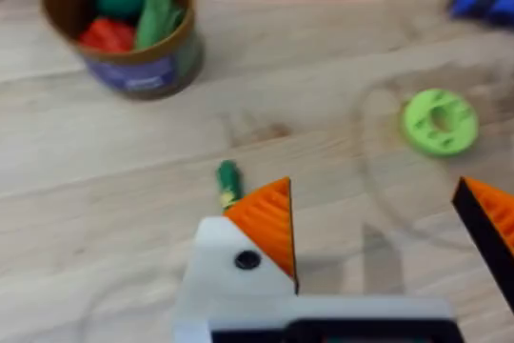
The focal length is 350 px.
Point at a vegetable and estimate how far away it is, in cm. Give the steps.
Pixel: (227, 183)
Edge pixels: (218, 186), (241, 181)
Size in pixels = sqrt((241 - 218)^2 + (186 - 181)^2) = 24 px
True size ≈ 2.5 cm
Depth = focal length * true size / size in pixels = 350 * 2.5 / 24 = 36.5 cm
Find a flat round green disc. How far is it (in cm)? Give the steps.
Pixel: (440, 121)
Edge pixels: (402, 122), (478, 122)
Size in pixels = 478 - 402 = 76 px
True size ≈ 9.6 cm
Depth = focal length * true size / size in pixels = 350 * 9.6 / 76 = 44.2 cm
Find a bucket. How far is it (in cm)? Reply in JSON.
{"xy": [135, 73], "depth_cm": 34.4}
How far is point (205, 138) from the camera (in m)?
0.40
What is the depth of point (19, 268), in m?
0.34
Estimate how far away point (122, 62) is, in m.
0.32
